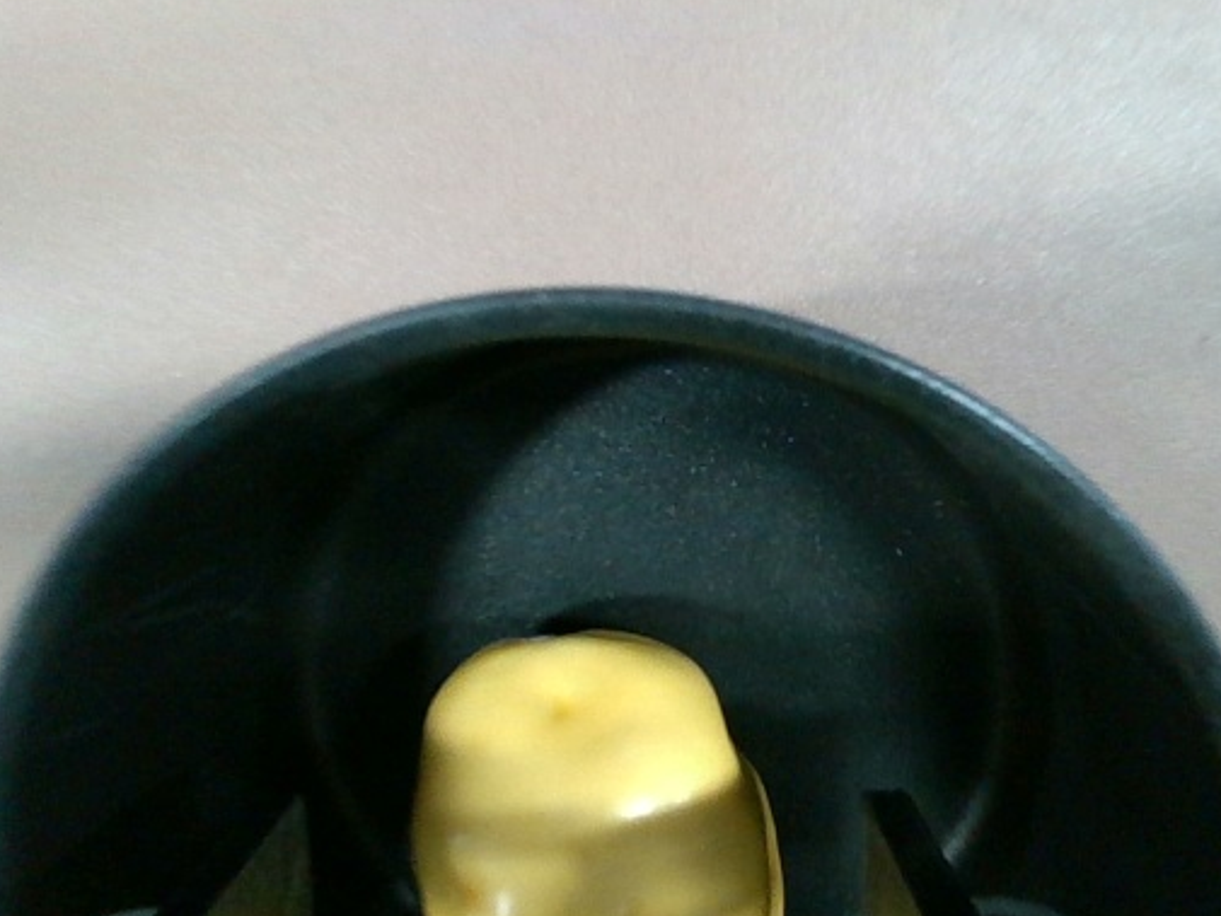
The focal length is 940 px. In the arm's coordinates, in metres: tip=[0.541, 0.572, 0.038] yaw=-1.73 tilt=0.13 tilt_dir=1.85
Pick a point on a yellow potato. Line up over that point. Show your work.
Yellow potato: pixel (593, 839)
Where the gripper would land: (584, 808)
Offset right in the picture ≈ 0.004 m
Offset up in the picture ≈ 0.004 m
Picture right, in the arm's axes = (cos(yaw), sin(yaw)) = (cos(-1.73), sin(-1.73)) = (-0.159, -0.987)
Picture up, in the arm's axes = (-sin(yaw), cos(yaw)) = (0.987, -0.159)
Move = offset right · picture right + offset up · picture up = 0.004 · (-0.159, -0.987) + 0.004 · (0.987, -0.159) = (0.003, -0.005) m
Goal = tip + move = (0.541, 0.572) + (0.003, -0.005) = (0.544, 0.567) m
Length of the move = √(0.003² + (-0.005)²) = 0.006 m
Already lined up (within 0.02 m)? 0.006 < 0.02, so yes
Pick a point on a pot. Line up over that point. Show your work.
Pot: pixel (666, 465)
Where the gripper would land: (584, 808)
Offset right in the picture ≈ 0.012 m
Offset up in the picture ≈ 0.056 m
Picture right, in the arm's axes = (cos(yaw), sin(yaw)) = (cos(-1.73), sin(-1.73)) = (-0.159, -0.987)
Picture up, in the arm's axes = (-sin(yaw), cos(yaw)) = (0.987, -0.159)
Move = offset right · picture right + offset up · picture up = 0.012 · (-0.159, -0.987) + 0.056 · (0.987, -0.159) = (0.053, -0.021) m
Goal = tip + move = (0.541, 0.572) + (0.053, -0.021) = (0.594, 0.551) m
Length of the move = √(0.053² + (-0.021)²) = 0.057 m
Already lined up (within 0.02 m)? 0.057 ≥ 0.02, so no
